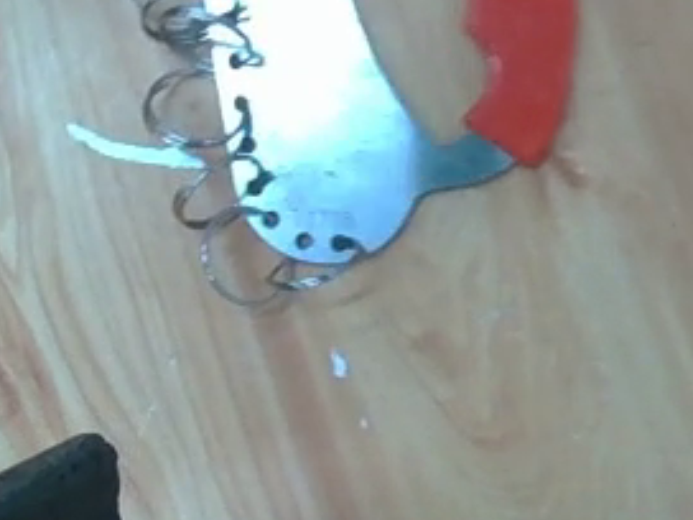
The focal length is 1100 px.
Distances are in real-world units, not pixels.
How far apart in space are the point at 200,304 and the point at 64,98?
59 mm

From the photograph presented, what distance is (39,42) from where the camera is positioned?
278 mm

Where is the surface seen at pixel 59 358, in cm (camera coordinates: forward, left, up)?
(27.7, 6.9, -2.5)

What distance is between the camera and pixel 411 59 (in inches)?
10.60

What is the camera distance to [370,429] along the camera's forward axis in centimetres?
26.9

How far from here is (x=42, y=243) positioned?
0.910 ft

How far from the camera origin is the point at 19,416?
27.7 cm

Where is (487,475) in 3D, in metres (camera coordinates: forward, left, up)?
(0.266, -0.035, -0.053)

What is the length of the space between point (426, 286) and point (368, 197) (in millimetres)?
26

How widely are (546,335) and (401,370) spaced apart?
0.037 meters

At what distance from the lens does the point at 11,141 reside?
27.8 cm

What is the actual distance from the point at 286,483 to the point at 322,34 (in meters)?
0.110

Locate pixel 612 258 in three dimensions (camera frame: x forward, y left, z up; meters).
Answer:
(0.263, -0.066, 0.000)

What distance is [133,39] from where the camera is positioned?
10.86 inches

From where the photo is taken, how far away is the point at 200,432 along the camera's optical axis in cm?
27.3

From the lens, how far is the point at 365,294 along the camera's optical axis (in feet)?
0.884

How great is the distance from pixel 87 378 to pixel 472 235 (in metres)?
0.100

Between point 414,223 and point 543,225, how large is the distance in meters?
0.032
